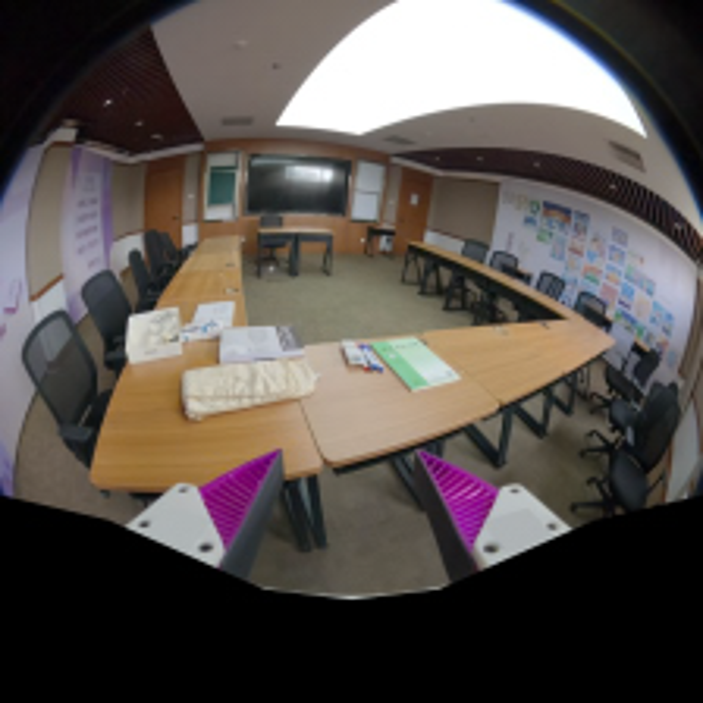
If I'm looking through this camera, how far away is the surface at [268, 236] (cm)?
Around 390 cm
Please tell me the depth of the cream-coloured folded cloth towel located at [249, 387] as seen from the camera. [cm]
Around 69 cm
What's the z-distance of the surface at [437, 152] from the camera (cm)?
Around 434 cm
